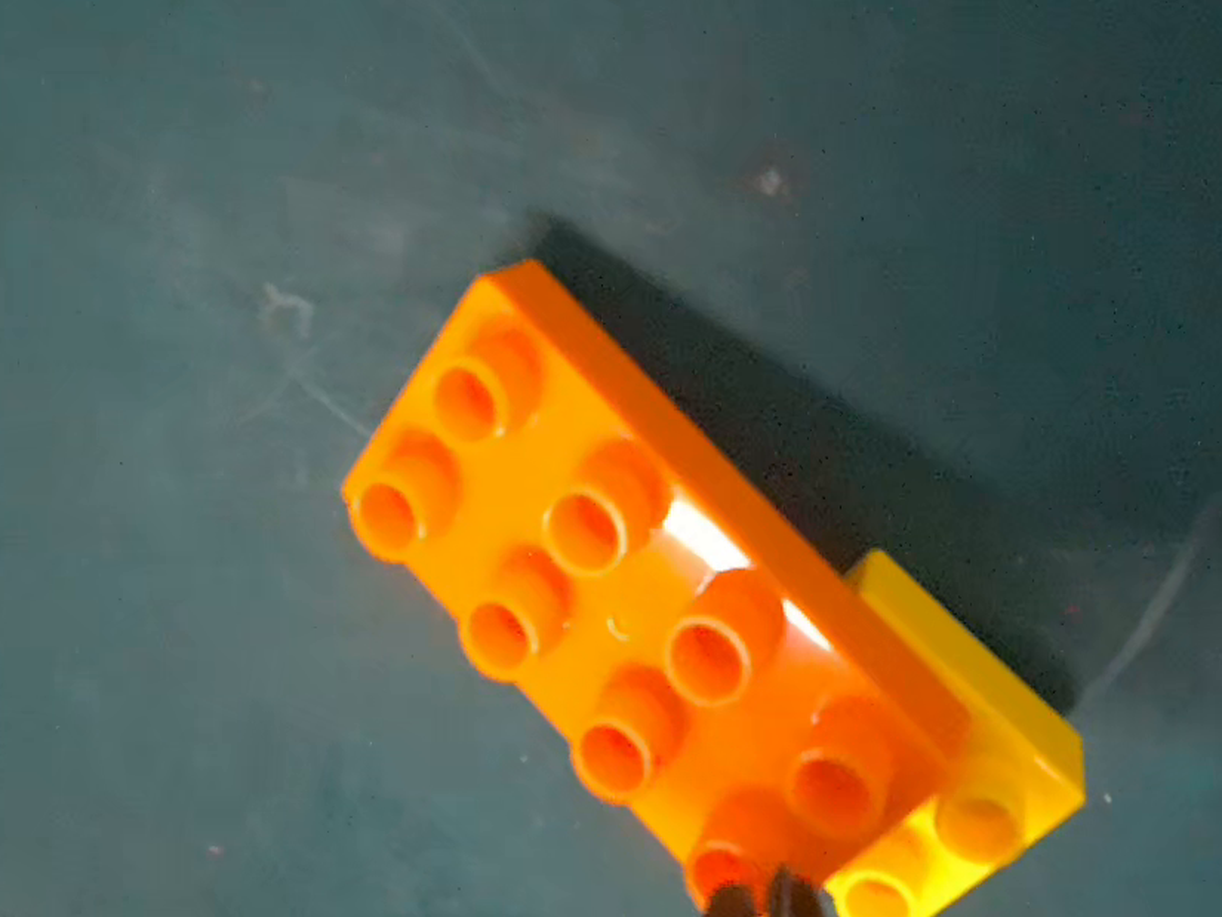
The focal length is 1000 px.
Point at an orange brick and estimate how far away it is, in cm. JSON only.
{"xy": [739, 704], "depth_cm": 9.5}
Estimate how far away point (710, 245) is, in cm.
10.3
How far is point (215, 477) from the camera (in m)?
0.12
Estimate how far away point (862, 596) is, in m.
0.10
